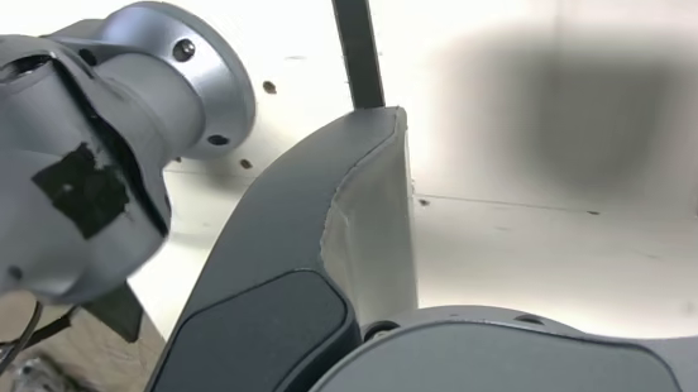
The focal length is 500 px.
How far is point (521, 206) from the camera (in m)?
0.295
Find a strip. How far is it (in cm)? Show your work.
Location: (353, 25)
Edge pixels: (338, 30), (372, 23)
Size in pixels = sqrt((372 - 338)**2 + (30 - 23)**2) = 35 px
Physical size ~ 1.9 cm
Depth = focal length * physical size / size in pixels = 500 * 1.9 / 35 = 27.1 cm
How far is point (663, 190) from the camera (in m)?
0.262
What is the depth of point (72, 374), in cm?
285.5
